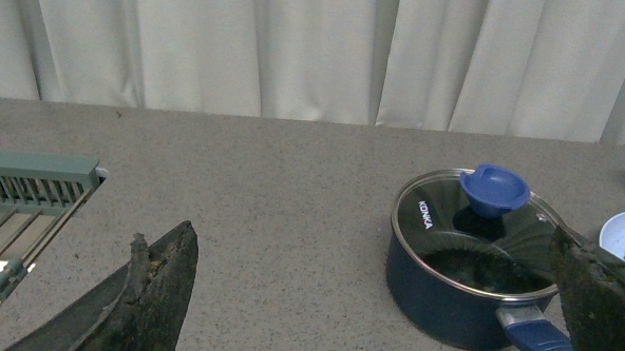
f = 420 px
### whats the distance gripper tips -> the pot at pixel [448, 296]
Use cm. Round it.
28 cm

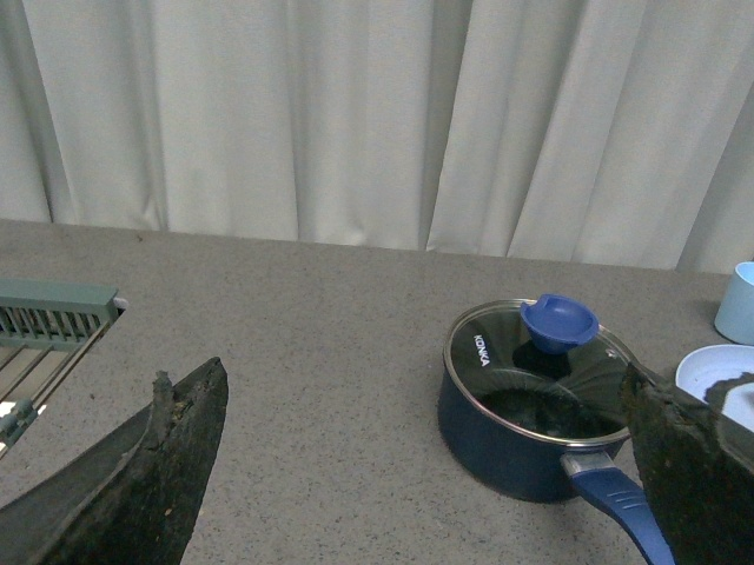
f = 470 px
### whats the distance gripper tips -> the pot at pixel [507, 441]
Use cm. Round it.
28 cm

